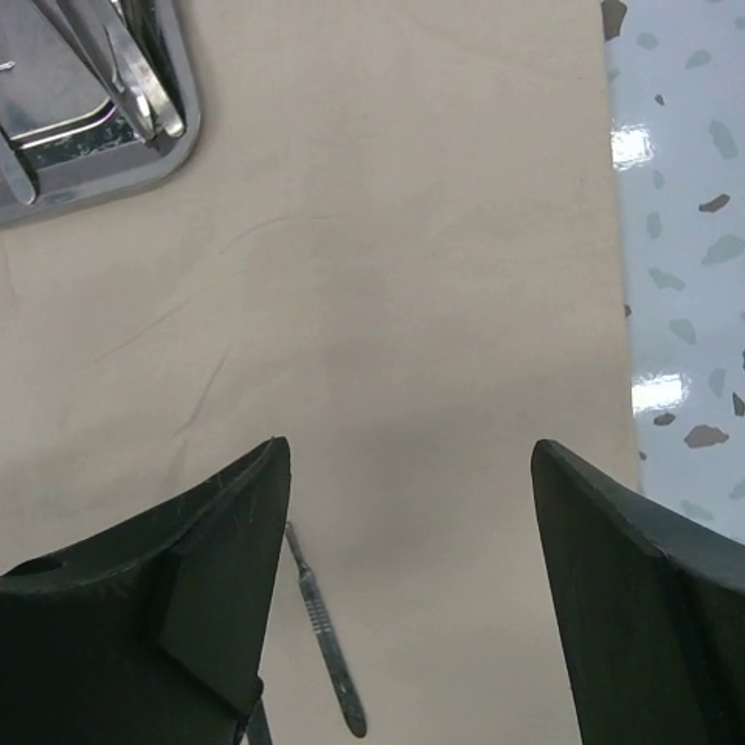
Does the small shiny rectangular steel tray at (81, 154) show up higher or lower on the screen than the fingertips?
Higher.
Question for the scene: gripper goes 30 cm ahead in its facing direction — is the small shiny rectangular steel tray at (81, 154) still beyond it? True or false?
False.
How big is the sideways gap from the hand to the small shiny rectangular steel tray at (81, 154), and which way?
Left: 6.4 in.
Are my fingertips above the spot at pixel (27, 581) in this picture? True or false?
True.
